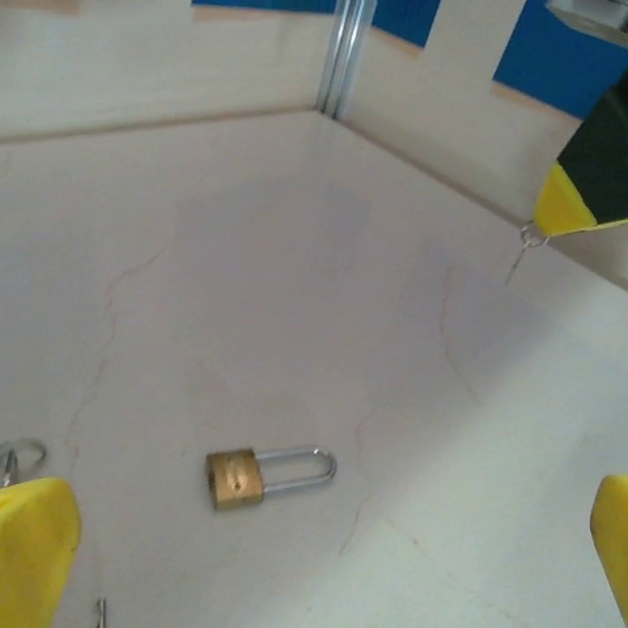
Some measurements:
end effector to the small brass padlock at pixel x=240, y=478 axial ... 13.6 cm
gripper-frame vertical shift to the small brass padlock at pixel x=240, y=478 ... Down: 12.3 cm
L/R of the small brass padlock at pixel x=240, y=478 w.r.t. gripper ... Left
